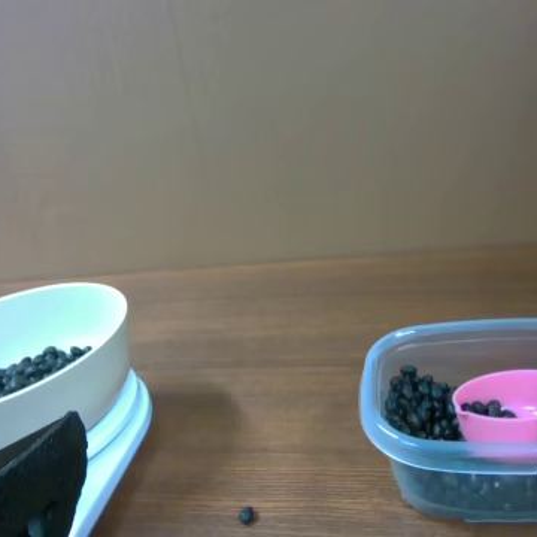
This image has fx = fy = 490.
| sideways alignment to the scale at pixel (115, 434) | 0.147 m left. |
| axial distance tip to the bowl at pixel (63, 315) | 0.283 m. |
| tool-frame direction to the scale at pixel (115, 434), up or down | Down. |
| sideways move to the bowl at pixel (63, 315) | 0.222 m left. |
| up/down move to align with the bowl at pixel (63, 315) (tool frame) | 0.136 m down. |
